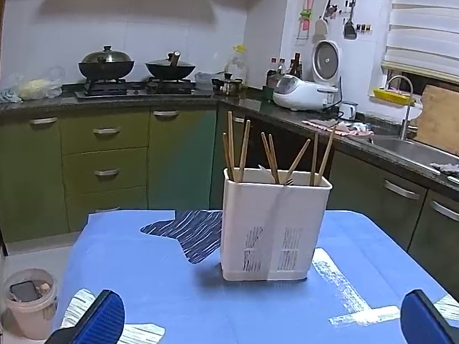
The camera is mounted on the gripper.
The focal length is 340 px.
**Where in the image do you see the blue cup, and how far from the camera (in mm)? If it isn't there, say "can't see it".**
can't see it

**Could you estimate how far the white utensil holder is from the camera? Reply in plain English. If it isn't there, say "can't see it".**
464 mm, roughly.

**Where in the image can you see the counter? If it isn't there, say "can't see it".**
<365, 147>

